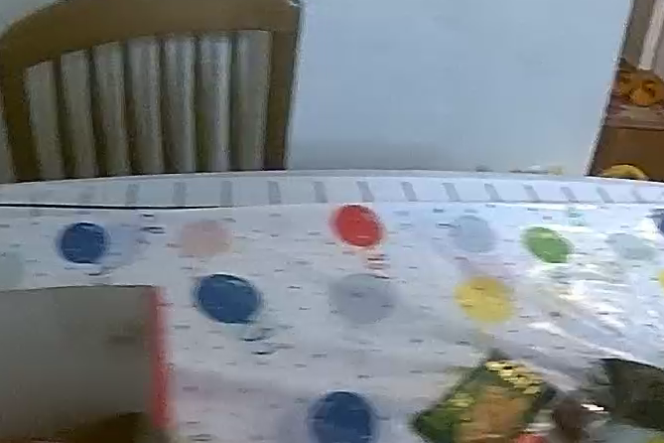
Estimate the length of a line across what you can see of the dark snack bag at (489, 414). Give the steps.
Real span ≈ 4.8 cm
Edge pixels: (457, 383), (514, 439)
Span in pixels = √((514 - 457)² + (439 - 383)²) = 80 px
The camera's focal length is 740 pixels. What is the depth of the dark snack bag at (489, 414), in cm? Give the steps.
Distance = focal length × real span / span in pixels = 740 × 4.8 / 80 = 44.4 cm
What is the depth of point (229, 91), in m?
1.085
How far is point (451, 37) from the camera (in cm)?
122.6
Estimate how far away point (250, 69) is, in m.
1.073
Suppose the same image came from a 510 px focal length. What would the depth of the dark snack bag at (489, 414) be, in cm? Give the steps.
Distance = focal length × real span / span in pixels = 510 × 4.8 / 80 = 30.6 cm
